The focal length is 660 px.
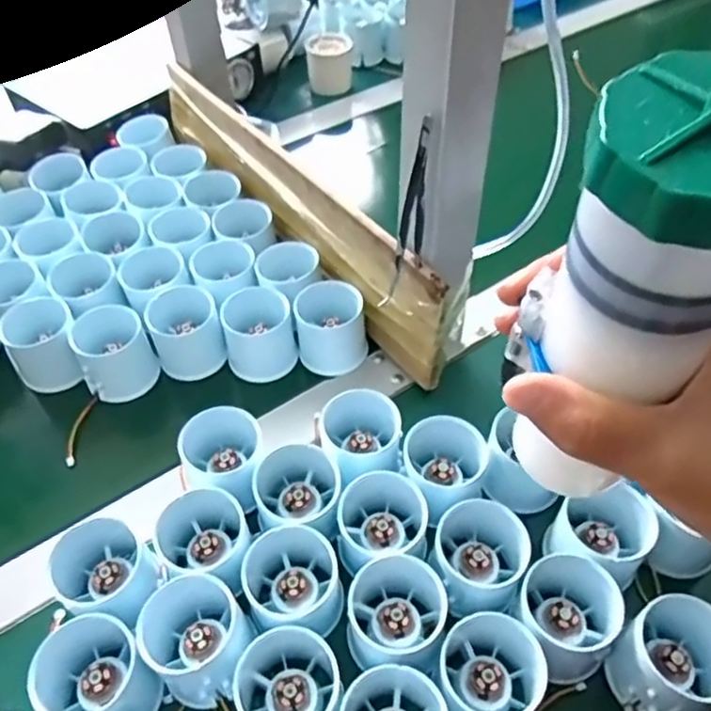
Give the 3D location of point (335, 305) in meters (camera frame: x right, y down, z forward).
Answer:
(-0.016, -0.039, 0.512)

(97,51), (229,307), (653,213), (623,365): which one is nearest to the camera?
(653,213)

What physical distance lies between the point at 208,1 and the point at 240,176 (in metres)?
0.161

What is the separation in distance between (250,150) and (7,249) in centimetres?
22.1

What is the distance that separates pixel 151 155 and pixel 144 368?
0.795ft

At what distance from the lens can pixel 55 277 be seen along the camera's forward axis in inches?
21.30

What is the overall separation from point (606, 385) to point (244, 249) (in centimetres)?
38.0

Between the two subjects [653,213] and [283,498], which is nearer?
[653,213]

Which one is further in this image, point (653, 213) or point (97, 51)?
point (97, 51)

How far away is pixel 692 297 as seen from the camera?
18.2 cm

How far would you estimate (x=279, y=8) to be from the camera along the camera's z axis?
80.0 centimetres

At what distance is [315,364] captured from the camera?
522 millimetres

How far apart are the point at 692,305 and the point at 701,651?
26.3 cm

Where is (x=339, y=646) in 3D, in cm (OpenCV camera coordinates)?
(-0.9, 16.4, 37.3)

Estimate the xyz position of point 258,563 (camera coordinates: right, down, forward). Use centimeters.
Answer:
(-5.8, 12.3, 39.4)

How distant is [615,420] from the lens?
0.222 metres

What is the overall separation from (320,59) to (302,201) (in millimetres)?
358

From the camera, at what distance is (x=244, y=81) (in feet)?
2.565

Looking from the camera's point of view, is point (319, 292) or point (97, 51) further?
point (97, 51)

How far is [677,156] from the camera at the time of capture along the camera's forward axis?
0.158 m

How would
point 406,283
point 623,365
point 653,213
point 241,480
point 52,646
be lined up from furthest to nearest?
point 406,283 → point 241,480 → point 52,646 → point 623,365 → point 653,213

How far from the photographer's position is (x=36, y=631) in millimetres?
403

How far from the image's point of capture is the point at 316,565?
40.4 centimetres
